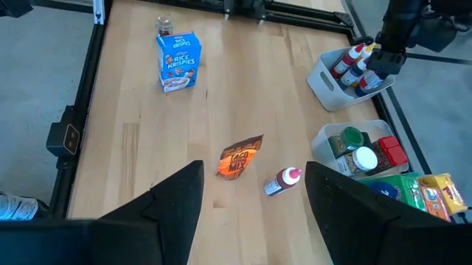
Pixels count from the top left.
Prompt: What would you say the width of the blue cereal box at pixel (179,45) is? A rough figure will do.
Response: 0.08 m.

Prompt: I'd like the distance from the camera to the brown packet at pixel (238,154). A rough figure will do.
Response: 0.41 m.

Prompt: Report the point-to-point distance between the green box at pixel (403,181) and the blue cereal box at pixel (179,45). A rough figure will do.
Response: 0.47 m.

